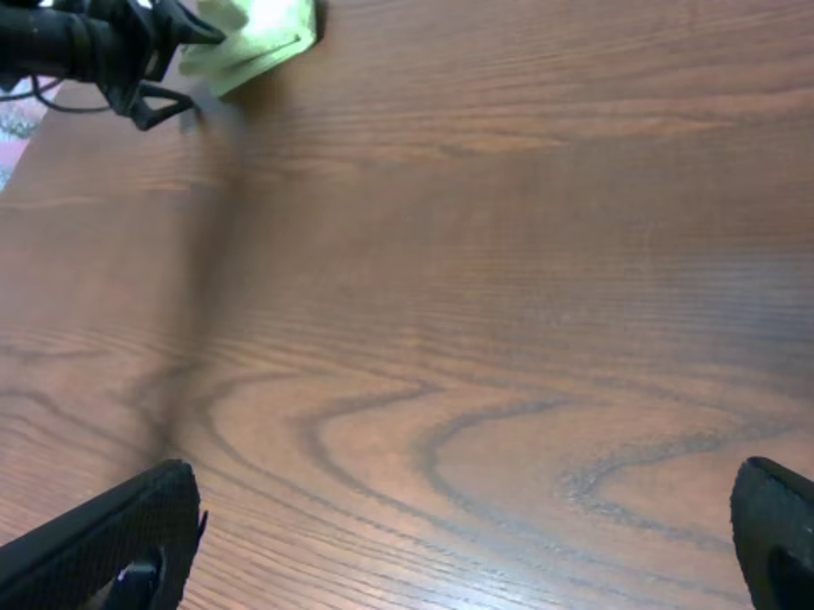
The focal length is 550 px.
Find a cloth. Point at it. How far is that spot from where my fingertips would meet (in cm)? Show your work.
Where the fingertips would meet: at (455, 504), depth ≈ 9.5 cm
Cloth: at (267, 26), depth ≈ 56.5 cm
Ahead = object depth − fingertip depth = 56.5 − 9.5 = 47.0 cm
Right of the fingertips ≈ -19.5 cm
Down from the fingertips ≈ -32.1 cm
Distance = √(ahead² + right² + down²) = √(47.0² + (-19.5)² + (-32.1)²) = 60.2 cm
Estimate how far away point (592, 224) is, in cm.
34.9
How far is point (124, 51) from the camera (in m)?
0.504
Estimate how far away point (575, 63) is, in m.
0.408
